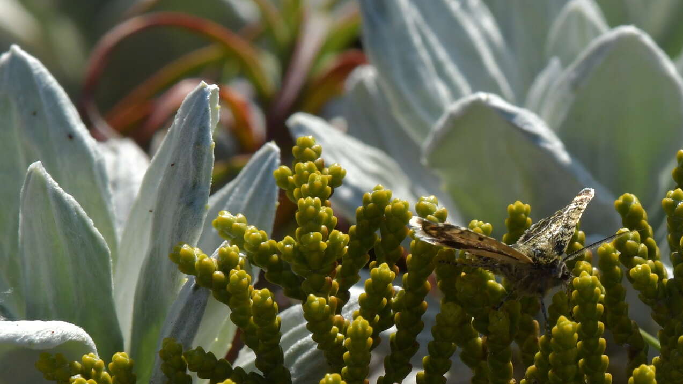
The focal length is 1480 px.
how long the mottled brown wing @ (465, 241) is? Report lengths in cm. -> 1.3 centimetres
